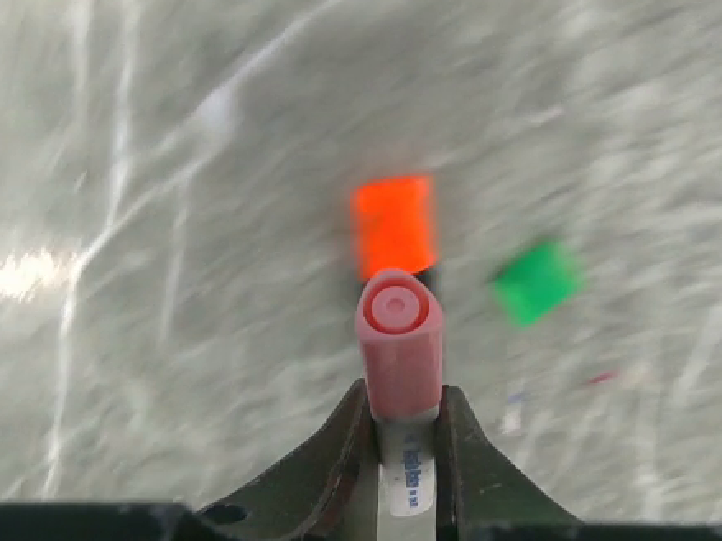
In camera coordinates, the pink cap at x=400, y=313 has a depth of 11.3 cm.
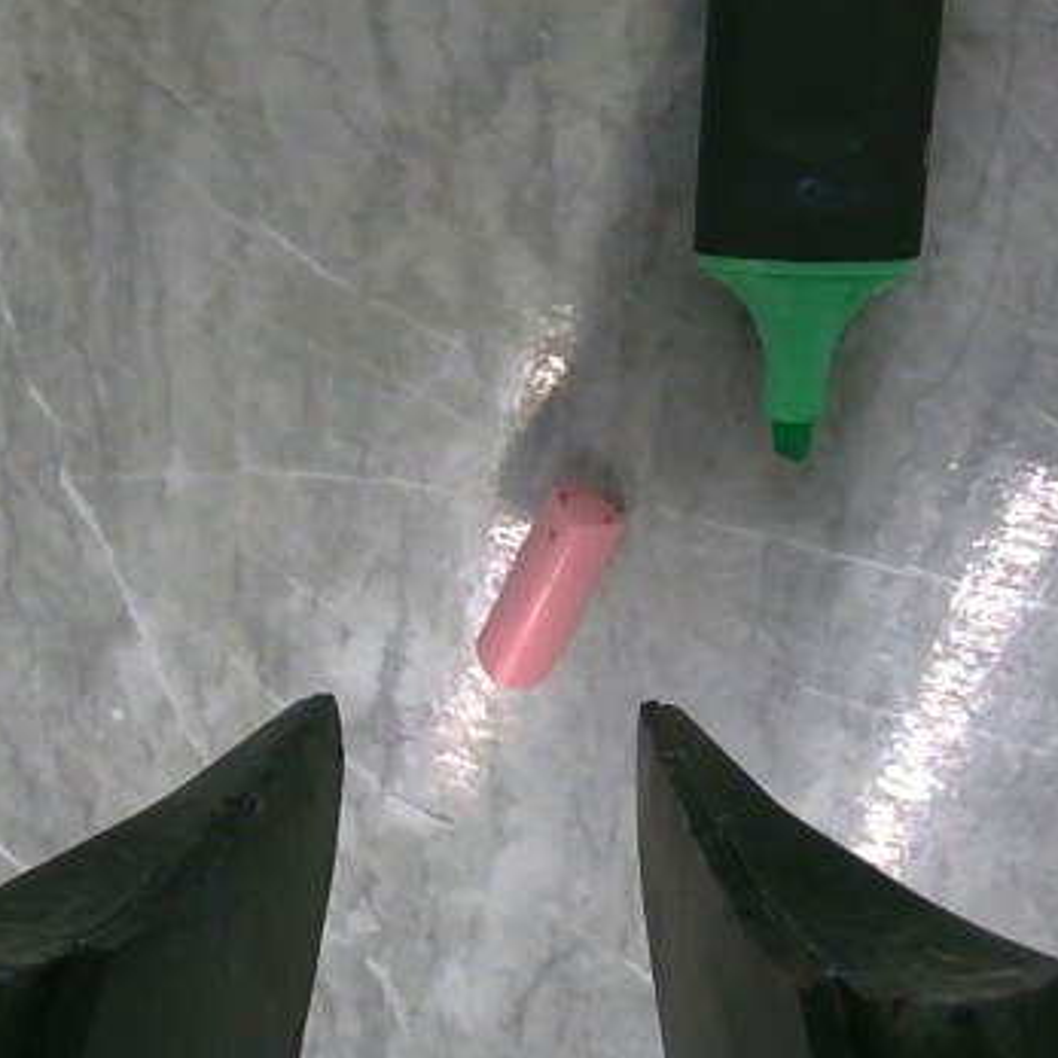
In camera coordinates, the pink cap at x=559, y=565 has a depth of 17.7 cm.
